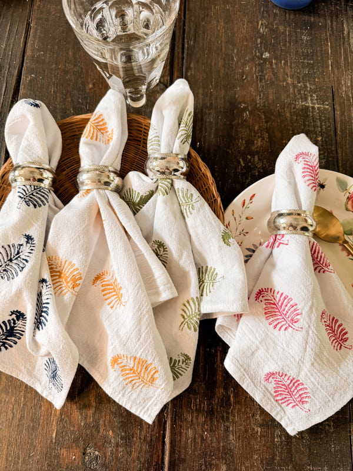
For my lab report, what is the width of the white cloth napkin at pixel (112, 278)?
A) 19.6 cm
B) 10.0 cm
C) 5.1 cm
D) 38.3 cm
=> B) 10.0 cm
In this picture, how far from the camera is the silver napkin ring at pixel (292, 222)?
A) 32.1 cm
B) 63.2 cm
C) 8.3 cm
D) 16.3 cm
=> B) 63.2 cm
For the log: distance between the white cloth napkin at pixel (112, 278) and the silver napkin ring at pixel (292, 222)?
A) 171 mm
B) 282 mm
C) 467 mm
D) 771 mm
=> A) 171 mm
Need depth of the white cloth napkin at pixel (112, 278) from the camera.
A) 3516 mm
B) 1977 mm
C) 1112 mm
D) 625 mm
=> D) 625 mm
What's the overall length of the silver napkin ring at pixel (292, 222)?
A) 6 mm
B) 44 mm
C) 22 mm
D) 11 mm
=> B) 44 mm
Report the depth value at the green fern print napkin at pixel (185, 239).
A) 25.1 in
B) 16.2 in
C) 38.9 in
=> A) 25.1 in
